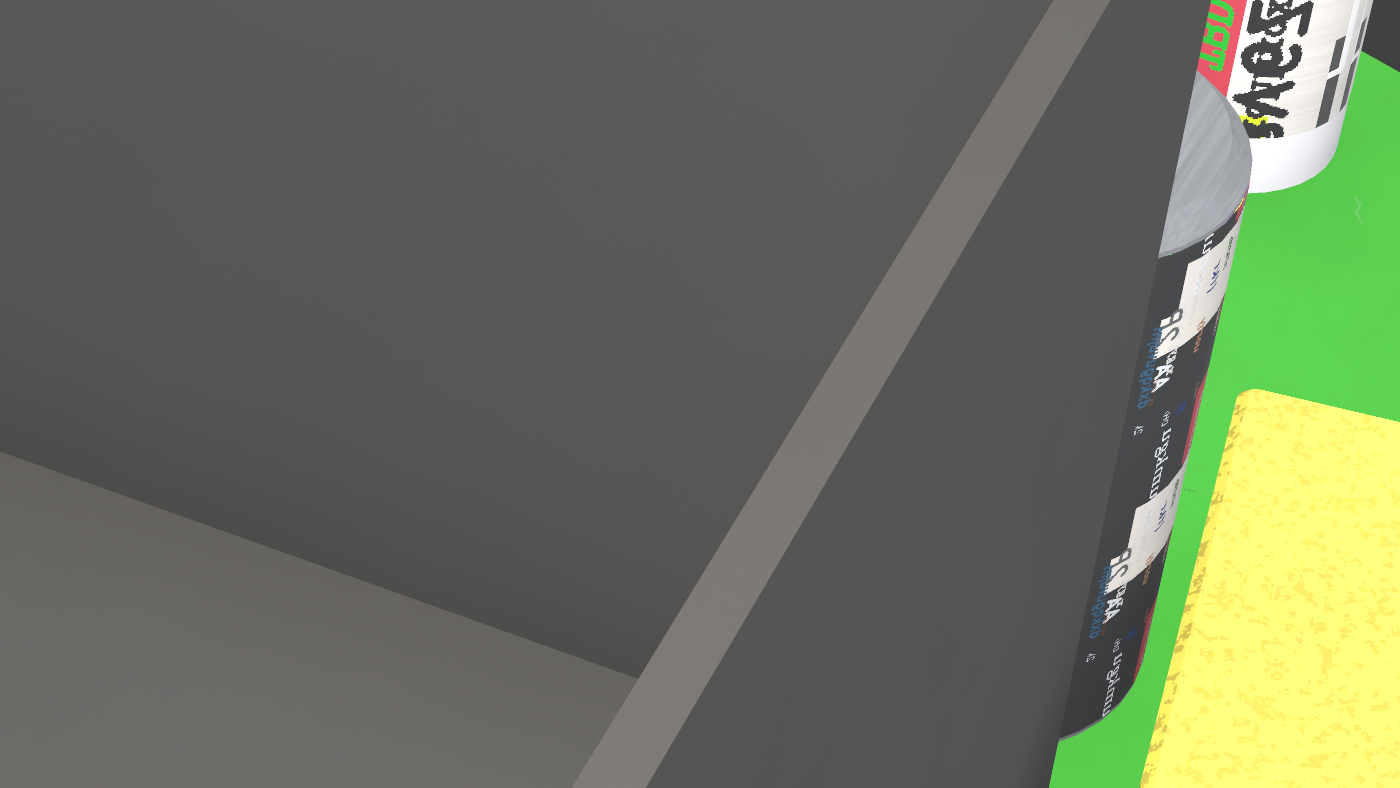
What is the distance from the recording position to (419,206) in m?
0.60

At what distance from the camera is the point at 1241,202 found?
1.919 feet

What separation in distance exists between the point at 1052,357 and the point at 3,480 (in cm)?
26.1

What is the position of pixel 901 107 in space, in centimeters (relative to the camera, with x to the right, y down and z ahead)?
(3.1, -4.4, 55.0)

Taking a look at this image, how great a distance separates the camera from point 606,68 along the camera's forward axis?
569 mm

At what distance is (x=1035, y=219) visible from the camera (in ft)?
1.46

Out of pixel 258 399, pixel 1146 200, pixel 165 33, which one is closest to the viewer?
pixel 1146 200

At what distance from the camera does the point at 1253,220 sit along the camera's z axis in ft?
2.53

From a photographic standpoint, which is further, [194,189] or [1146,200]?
[194,189]

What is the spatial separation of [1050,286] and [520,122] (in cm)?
13.8

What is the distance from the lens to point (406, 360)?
626 mm

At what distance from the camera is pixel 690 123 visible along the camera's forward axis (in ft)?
1.87

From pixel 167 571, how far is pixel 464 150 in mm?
119

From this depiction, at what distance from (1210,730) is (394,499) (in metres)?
0.15

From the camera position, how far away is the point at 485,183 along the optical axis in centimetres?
59.4

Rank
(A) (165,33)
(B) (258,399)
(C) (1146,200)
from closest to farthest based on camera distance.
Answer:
(C) (1146,200)
(A) (165,33)
(B) (258,399)

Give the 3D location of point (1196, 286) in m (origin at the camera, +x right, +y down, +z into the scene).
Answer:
(0.081, -0.017, 0.584)

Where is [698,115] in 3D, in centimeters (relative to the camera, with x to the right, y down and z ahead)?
(0.0, -4.4, 56.7)

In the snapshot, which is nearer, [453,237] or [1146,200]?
[1146,200]

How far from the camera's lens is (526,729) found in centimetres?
64.2

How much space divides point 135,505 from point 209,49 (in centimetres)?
11.2

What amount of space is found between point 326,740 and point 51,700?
0.05 meters

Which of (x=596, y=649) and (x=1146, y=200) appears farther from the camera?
(x=596, y=649)
